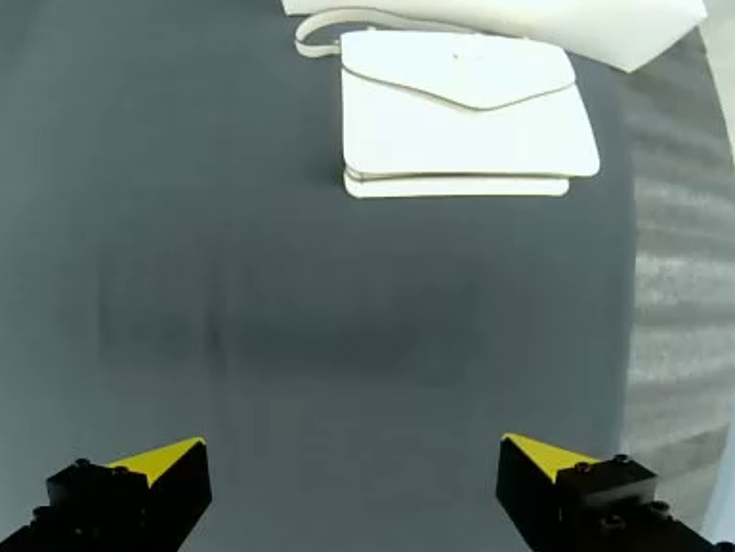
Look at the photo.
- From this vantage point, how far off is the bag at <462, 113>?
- 10.6 inches
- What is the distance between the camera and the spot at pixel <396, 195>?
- 12.8 inches
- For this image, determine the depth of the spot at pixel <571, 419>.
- 12.7 inches
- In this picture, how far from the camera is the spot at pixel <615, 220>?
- 13.2 inches
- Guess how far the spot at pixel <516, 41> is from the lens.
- 11.1 inches
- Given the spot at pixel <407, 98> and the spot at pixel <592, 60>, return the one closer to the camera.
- the spot at pixel <407, 98>
